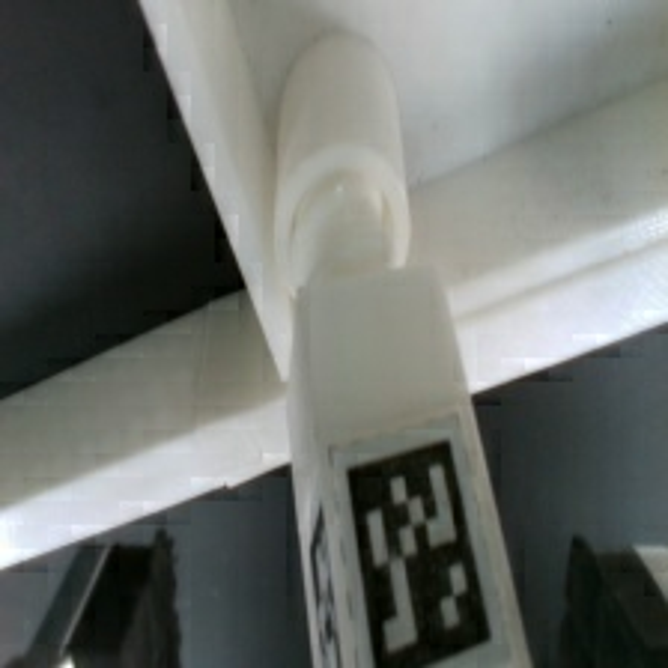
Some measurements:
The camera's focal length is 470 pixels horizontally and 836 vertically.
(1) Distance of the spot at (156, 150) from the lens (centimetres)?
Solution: Roughly 13.8 centimetres
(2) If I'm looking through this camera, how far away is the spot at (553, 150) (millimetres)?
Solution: Roughly 132 millimetres
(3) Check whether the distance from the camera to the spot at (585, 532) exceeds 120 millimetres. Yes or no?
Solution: Yes
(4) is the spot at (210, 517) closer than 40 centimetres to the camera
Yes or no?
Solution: Yes
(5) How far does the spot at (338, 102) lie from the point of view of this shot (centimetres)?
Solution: Roughly 11.1 centimetres
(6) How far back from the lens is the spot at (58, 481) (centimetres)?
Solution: Roughly 15.9 centimetres
